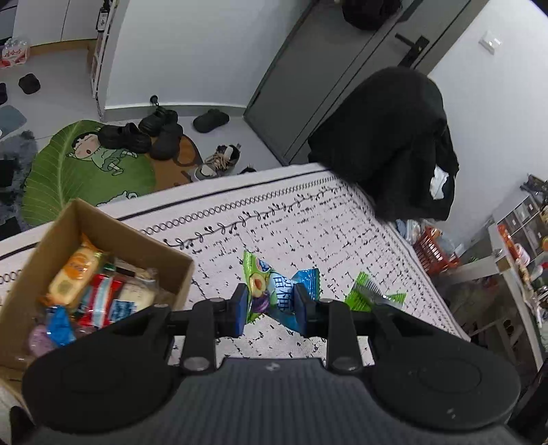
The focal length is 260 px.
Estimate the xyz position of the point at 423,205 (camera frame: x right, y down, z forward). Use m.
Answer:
(0.451, -0.068, 0.660)

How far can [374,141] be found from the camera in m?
0.540

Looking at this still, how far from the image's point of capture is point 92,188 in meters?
0.753

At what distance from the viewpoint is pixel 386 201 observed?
0.575 m

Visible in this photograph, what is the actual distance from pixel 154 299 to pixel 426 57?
120.7cm

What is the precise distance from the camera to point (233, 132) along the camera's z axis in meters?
1.402

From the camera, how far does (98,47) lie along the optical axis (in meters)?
0.848

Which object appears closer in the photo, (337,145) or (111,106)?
(337,145)

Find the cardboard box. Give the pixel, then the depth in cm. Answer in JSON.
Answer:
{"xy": [103, 226], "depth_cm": 22.1}

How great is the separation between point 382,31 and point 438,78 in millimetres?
344

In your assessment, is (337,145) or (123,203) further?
(337,145)

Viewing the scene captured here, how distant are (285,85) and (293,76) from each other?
0.076 m

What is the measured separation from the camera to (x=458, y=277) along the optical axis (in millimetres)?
612

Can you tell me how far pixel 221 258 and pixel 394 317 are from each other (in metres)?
0.300

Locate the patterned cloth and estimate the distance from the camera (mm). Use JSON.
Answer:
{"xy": [308, 219], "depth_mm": 491}

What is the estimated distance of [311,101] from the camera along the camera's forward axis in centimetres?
120.1

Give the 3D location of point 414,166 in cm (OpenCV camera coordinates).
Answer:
(35.9, -15.5, 55.7)

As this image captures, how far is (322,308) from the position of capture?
0.344 ft

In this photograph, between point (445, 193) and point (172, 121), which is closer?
point (445, 193)
